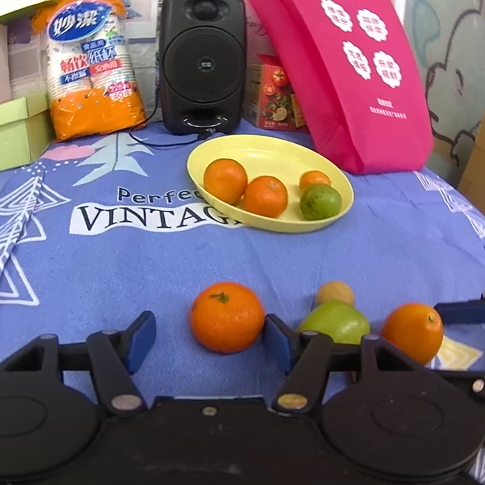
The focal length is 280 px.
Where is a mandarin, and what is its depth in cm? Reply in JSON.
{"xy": [227, 317], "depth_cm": 12.9}
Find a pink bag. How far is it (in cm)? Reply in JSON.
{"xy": [357, 76], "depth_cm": 32.3}
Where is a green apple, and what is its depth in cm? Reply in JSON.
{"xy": [336, 321], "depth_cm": 12.3}
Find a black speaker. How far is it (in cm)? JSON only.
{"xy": [202, 65], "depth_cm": 33.1}
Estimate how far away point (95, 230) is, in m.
0.22
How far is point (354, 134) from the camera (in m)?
0.30
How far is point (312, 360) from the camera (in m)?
0.08
